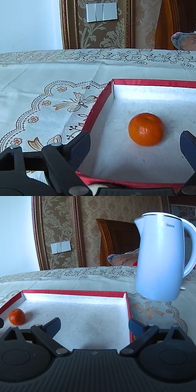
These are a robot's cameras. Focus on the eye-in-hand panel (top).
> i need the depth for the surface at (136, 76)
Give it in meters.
0.400 meters.
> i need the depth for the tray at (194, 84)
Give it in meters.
0.288 meters.
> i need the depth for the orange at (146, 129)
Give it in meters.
0.211 meters.
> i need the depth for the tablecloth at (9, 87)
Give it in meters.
0.407 meters.
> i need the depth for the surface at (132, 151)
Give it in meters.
0.219 meters.
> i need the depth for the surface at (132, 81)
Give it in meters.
0.310 meters.
